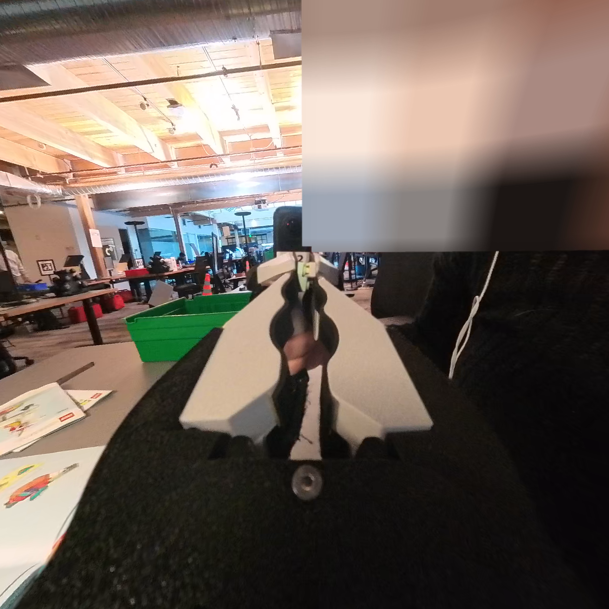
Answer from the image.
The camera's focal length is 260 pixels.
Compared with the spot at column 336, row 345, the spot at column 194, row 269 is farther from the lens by 462.9 cm.
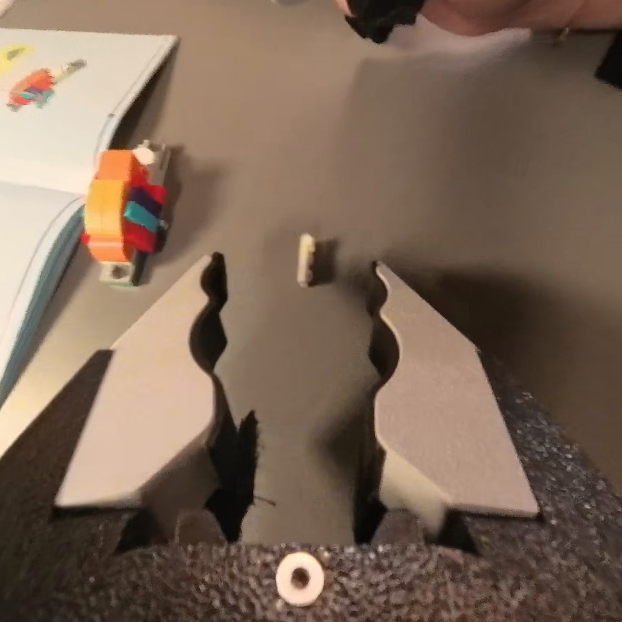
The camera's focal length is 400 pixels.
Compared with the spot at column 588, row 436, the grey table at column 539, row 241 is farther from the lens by 2.7 cm.
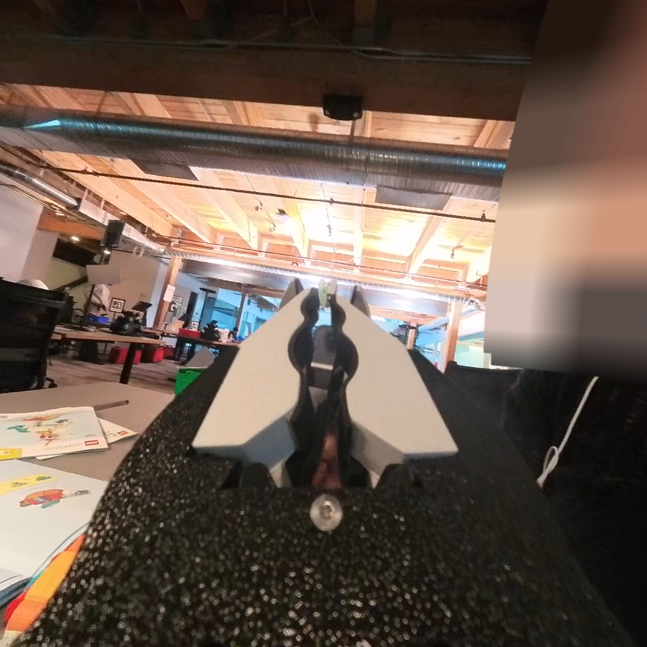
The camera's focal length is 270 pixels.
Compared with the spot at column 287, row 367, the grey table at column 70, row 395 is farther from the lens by 48.8 cm.
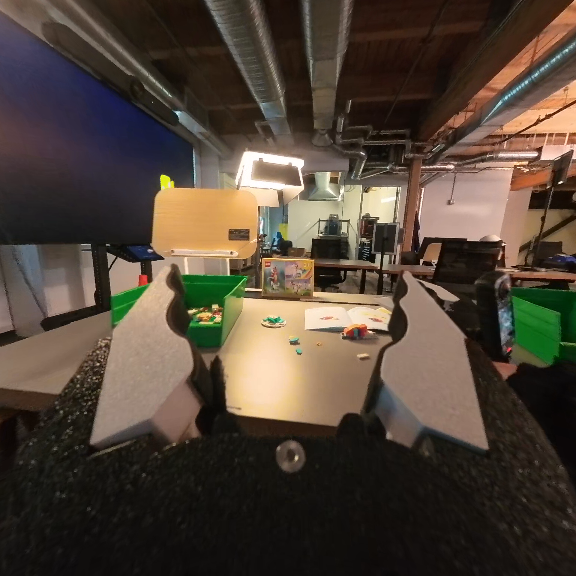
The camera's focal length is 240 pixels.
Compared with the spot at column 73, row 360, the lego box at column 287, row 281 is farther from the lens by 47.8 cm.
